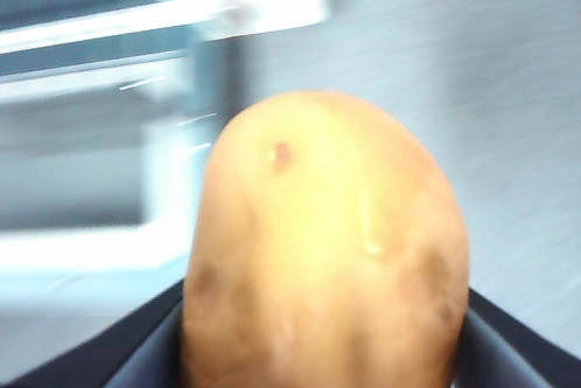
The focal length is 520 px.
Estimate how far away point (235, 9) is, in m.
0.28
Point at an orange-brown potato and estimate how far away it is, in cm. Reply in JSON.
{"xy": [326, 282], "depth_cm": 8.4}
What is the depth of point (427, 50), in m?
0.32
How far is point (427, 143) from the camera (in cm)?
31.2
